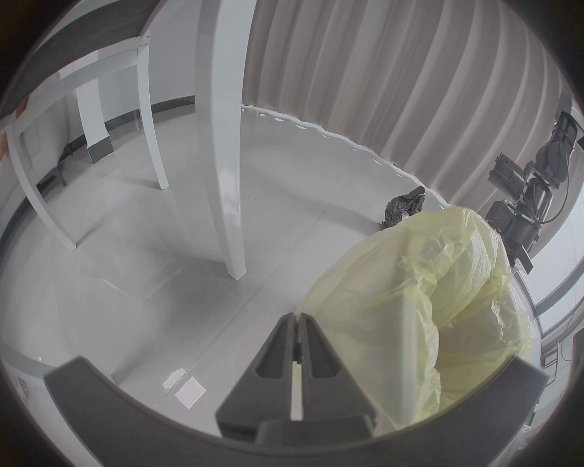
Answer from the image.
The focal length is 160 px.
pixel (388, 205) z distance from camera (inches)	16
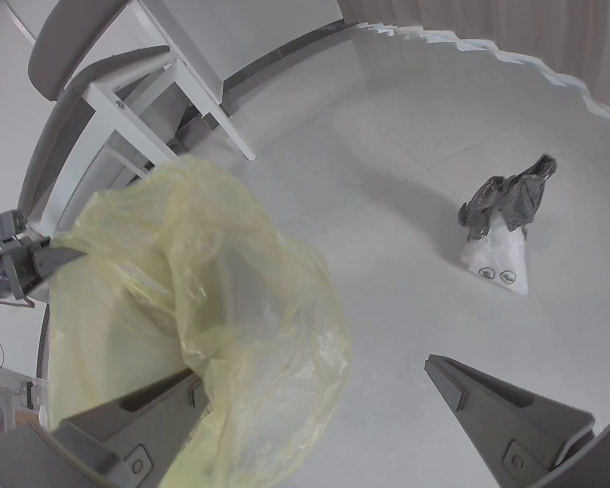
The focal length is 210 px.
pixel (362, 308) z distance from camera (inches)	13
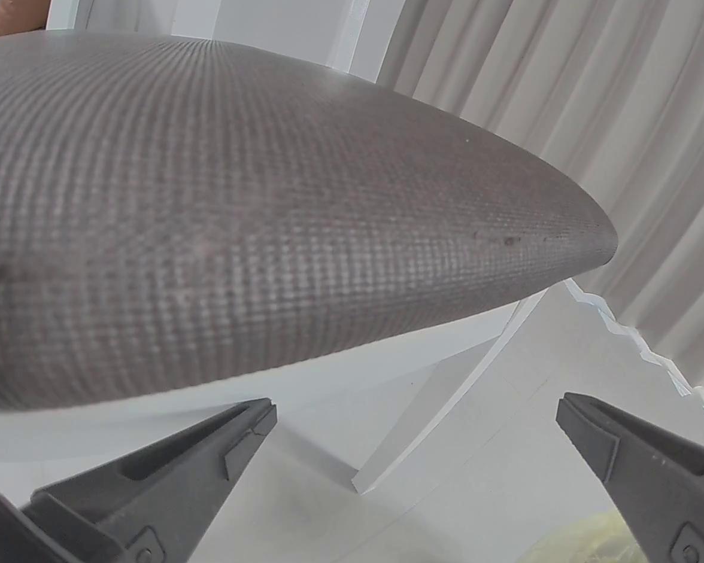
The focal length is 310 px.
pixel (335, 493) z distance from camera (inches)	16
